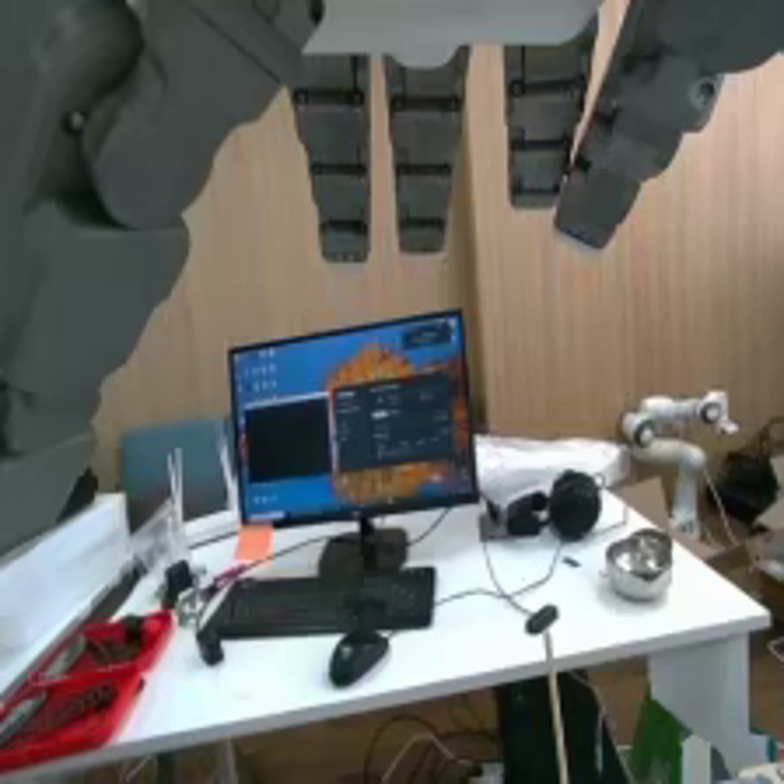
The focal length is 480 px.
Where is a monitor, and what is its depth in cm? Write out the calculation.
Position in the image: (372, 421)
Edges: (237, 439), (471, 416)
Apparent size = √((471 − 237)² + (439 − 416)²) = 235 px
Real size ≈ 53.6 cm
Distance = focal length × real size ÷ apparent size = 480 × 53.6 ÷ 235 = 109.5 cm
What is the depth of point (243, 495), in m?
1.11
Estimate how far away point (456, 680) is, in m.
0.72
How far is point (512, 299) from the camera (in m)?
2.56
